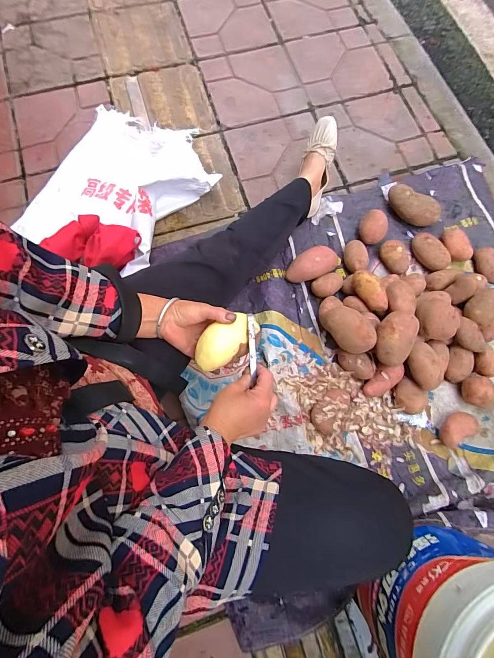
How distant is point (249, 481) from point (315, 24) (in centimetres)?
142.8

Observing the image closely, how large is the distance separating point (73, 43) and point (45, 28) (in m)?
0.111

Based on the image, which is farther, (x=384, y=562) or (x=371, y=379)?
(x=371, y=379)

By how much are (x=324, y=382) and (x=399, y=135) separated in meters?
0.805

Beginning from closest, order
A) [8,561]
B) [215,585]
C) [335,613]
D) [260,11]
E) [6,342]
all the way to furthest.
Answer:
[8,561] → [6,342] → [215,585] → [335,613] → [260,11]

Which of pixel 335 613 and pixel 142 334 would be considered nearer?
pixel 142 334

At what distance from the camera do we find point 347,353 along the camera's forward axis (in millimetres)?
768

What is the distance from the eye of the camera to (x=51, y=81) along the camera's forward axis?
3.348 feet

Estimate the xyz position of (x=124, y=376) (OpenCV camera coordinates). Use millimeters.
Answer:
(-159, 61, 415)

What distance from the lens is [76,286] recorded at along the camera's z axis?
40.0 cm

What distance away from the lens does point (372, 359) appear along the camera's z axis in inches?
30.50

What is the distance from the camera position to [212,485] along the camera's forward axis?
37.4 cm

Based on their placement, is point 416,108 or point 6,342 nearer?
point 6,342

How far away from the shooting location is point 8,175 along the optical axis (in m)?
0.935

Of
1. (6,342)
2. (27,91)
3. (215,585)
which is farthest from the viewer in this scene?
(27,91)

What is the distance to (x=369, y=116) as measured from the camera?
1.008 meters

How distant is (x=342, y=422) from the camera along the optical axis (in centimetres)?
75.9

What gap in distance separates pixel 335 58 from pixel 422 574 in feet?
4.542

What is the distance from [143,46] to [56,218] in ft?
2.212

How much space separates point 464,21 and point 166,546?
1.811 meters

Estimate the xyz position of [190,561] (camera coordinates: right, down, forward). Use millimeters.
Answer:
(-56, 231, 319)

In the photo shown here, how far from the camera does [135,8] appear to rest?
1.099 metres

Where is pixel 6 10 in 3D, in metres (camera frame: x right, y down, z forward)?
(-0.807, -1.070, 1.077)
